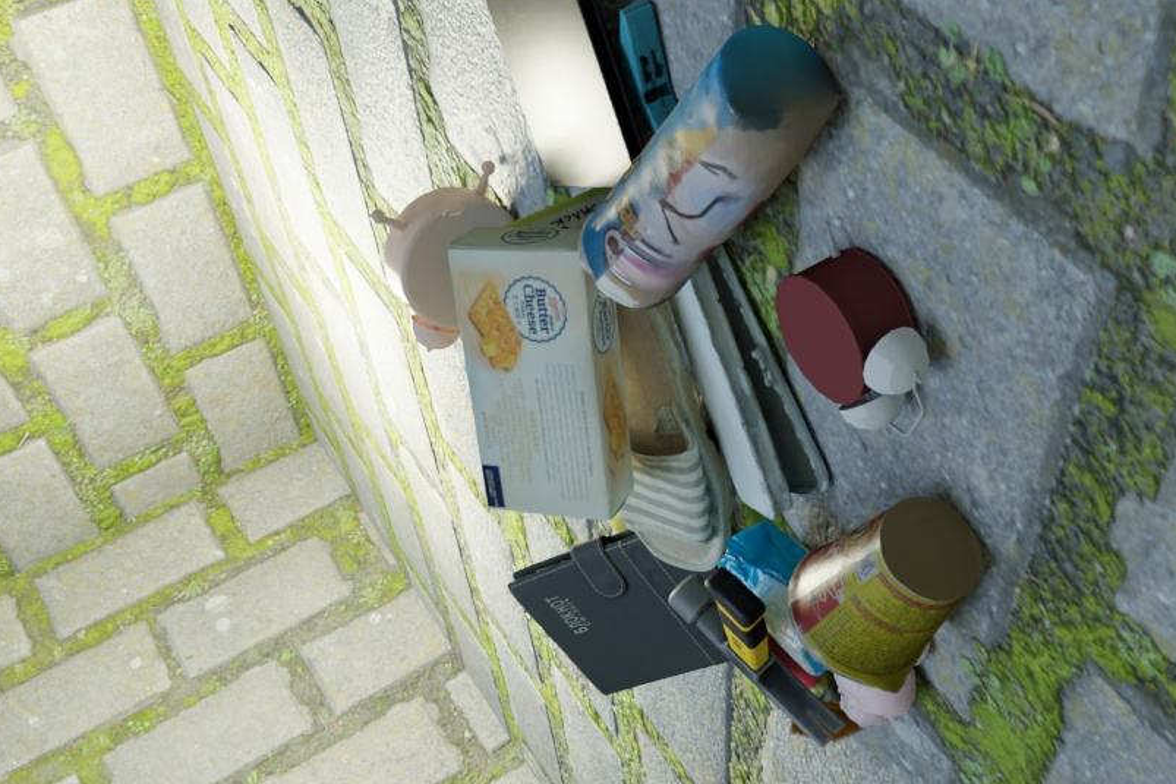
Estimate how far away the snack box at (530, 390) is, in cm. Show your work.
Endpoints: (524, 225), (568, 519)
Actual size ≈ 21.5 cm
Size in the image = √((568 - 524)² + (519 - 225)²) = 297 px
Focal length ≈ 1340 px
Distance = focal length · actual size / size in the image = 1340 · 21.5 / 297 = 97.0 cm
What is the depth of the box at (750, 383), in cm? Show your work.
Endpoints: (692, 277), (789, 506)
Actual size ≈ 17.9 cm
Size in the image = √((789 - 692)² + (506 - 277)²) = 249 px
Distance = focal length · actual size / size in the image = 1340 · 17.9 / 249 = 96.3 cm
